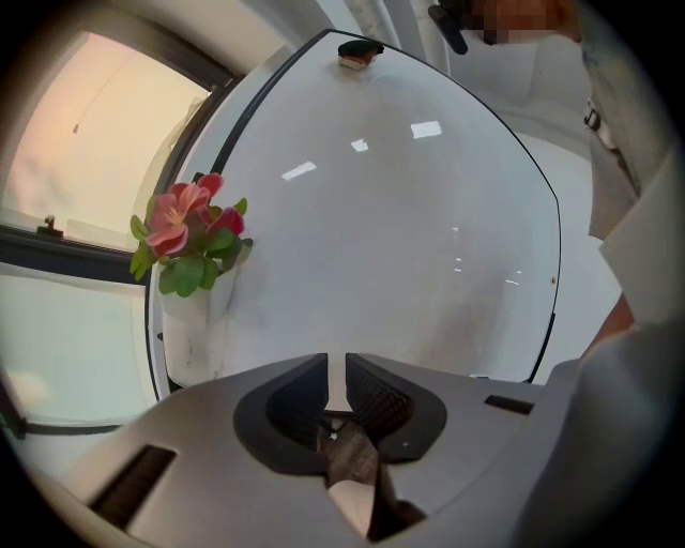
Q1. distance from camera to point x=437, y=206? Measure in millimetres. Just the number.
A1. 238

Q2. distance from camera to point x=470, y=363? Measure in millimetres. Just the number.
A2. 280

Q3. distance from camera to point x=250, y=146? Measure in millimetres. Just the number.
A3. 184

